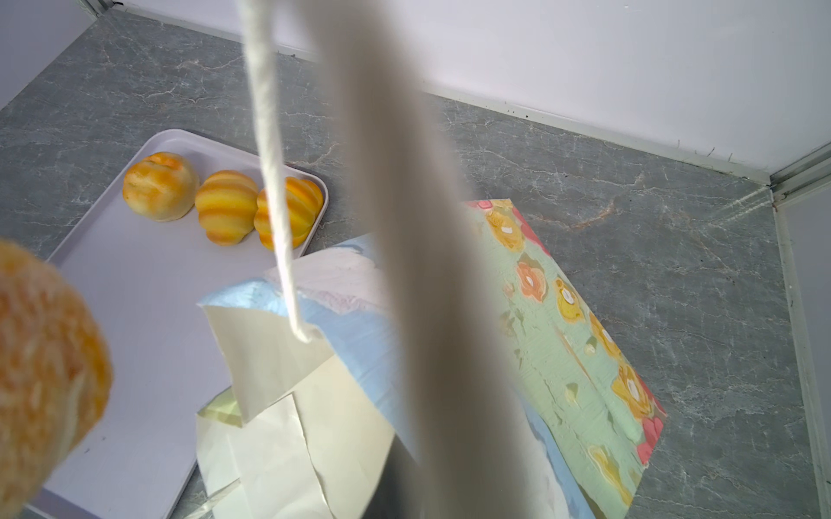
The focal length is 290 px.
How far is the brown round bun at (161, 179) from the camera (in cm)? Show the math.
Actual span ~ 7.9 cm
Edge pixels: (150, 218), (169, 152)
Span in the image = sqrt((169 - 150)**2 + (218 - 152)**2) = 69 px
Depth = focal length * actual span / span in the image = 290 * 7.9 / 69 = 33.2 cm
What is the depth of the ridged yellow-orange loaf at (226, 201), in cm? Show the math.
Actual span ~ 8.4 cm
Edge pixels: (225, 245), (227, 170)
Span in the image = sqrt((227 - 225)**2 + (245 - 170)**2) = 75 px
Depth = focal length * actual span / span in the image = 290 * 8.4 / 75 = 32.5 cm
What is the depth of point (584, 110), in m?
0.444
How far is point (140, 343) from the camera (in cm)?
31.7
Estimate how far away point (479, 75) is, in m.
0.448
